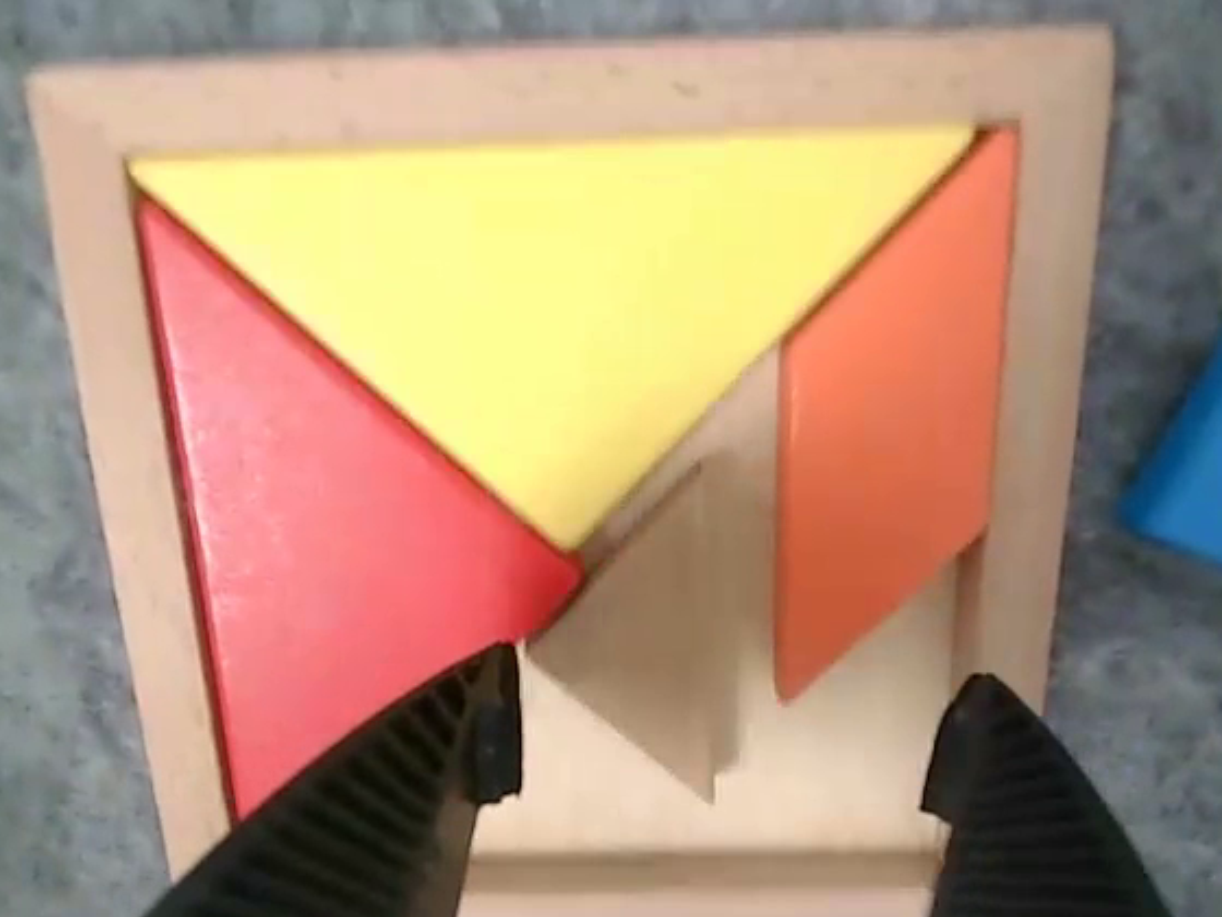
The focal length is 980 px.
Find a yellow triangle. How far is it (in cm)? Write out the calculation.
Pixel: (542, 282)
Edge pixels: (551, 146), (568, 549)
Apparent size = sqrt((568 - 551)**2 + (549 - 146)**2) = 403 px
True size ~ 5.0 cm
Distance = focal length * true size / apparent size = 980 * 5.0 / 403 = 12.2 cm
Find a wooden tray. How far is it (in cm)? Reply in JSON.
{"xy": [566, 77], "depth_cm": 11.2}
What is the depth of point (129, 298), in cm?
12.2
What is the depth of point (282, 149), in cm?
11.6
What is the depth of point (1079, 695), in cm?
14.1
